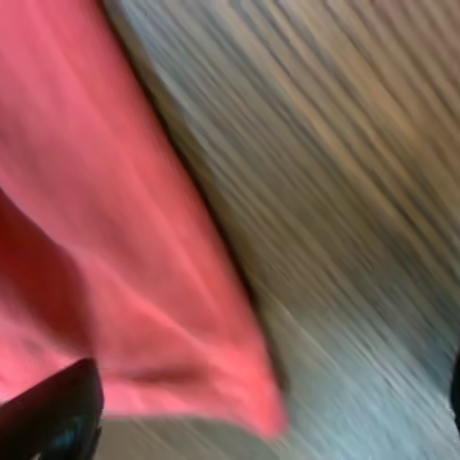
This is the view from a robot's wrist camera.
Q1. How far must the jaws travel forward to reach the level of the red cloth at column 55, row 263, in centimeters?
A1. Approximately 1.4 cm.

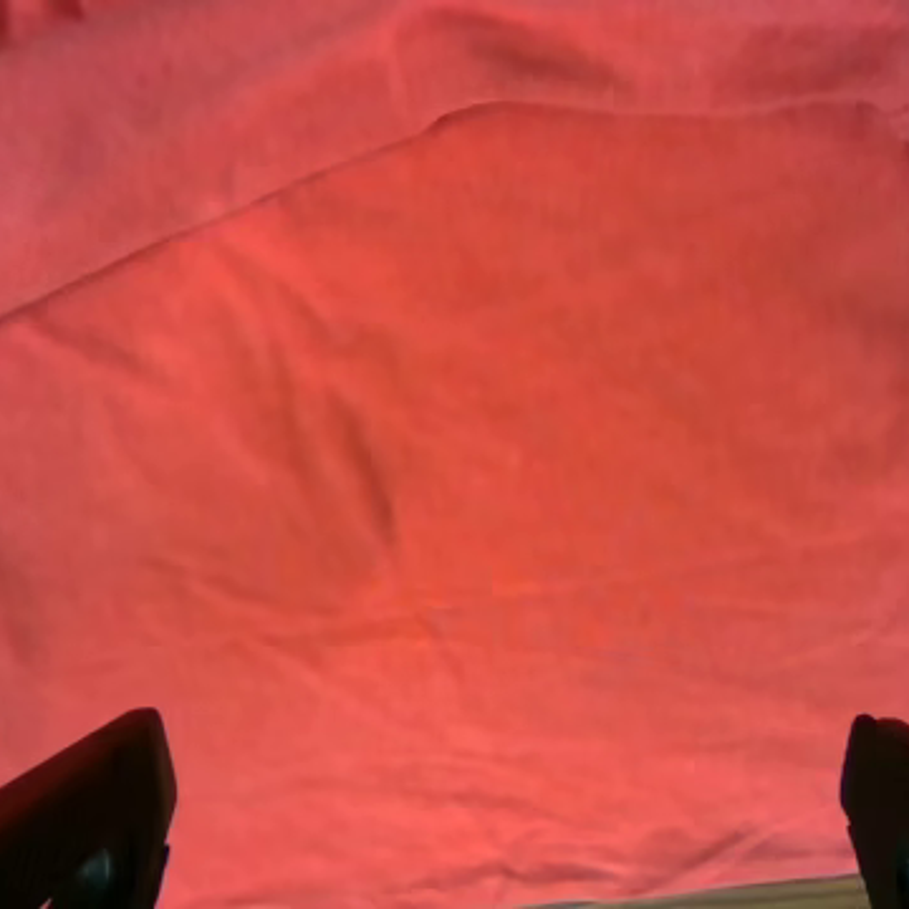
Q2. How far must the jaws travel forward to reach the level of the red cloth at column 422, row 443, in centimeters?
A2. Approximately 13.7 cm.

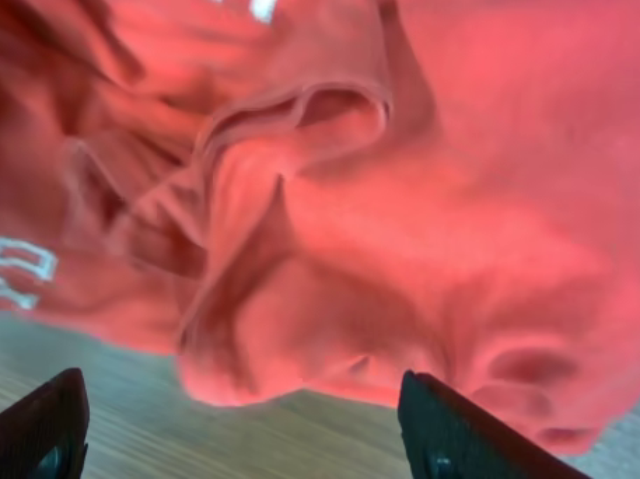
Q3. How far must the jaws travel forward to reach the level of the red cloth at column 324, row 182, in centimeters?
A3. Approximately 8.7 cm.

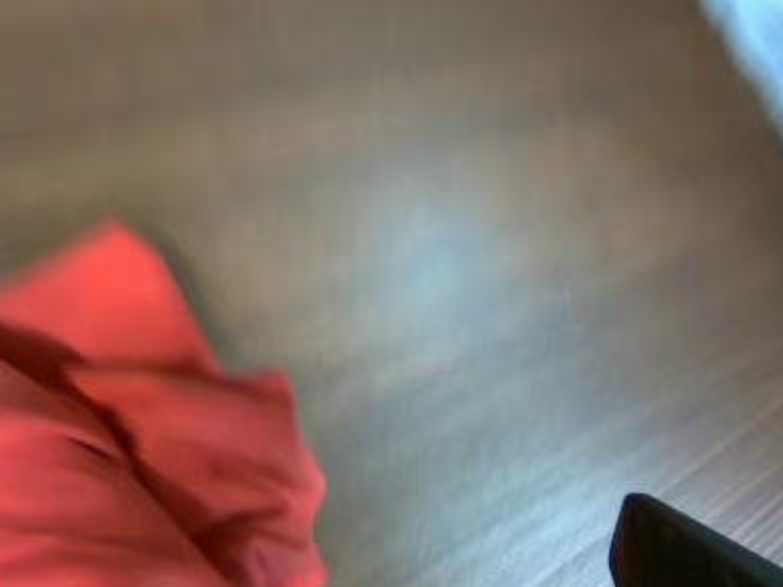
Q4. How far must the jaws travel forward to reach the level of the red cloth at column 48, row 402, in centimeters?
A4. Approximately 12.1 cm.

